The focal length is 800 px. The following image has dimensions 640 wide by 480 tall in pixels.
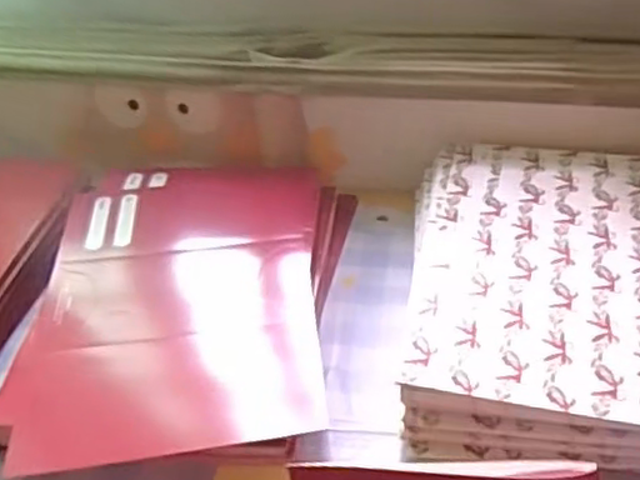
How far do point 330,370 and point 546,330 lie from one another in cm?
14.6

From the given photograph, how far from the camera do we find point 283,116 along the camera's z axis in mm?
671

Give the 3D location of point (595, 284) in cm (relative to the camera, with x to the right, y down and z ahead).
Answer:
(17.6, 2.8, 49.9)

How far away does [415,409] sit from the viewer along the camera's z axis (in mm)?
453

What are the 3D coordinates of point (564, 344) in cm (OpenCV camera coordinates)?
(14.3, 6.1, 46.2)

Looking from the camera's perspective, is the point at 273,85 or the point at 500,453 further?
the point at 273,85

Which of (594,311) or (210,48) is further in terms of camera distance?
(210,48)

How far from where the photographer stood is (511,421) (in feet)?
1.459

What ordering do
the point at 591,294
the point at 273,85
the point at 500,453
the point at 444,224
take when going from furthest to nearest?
1. the point at 273,85
2. the point at 444,224
3. the point at 591,294
4. the point at 500,453

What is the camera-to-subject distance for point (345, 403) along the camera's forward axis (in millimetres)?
508

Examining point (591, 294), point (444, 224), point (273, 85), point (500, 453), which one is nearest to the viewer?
point (500, 453)

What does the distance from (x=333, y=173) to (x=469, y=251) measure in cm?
18.7

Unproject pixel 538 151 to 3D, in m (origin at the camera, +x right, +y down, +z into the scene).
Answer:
(0.172, -0.069, 0.618)

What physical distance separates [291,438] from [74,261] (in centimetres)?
21.1

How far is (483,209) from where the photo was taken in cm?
56.7

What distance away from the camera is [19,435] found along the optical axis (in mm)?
475

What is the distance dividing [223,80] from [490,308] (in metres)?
0.306

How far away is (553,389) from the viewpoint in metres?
0.437

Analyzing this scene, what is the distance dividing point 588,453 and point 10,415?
32.7 centimetres

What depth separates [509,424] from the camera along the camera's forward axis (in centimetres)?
44.5

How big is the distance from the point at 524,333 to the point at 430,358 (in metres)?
0.058

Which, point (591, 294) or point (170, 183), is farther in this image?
point (170, 183)

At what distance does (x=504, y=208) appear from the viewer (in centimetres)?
56.7
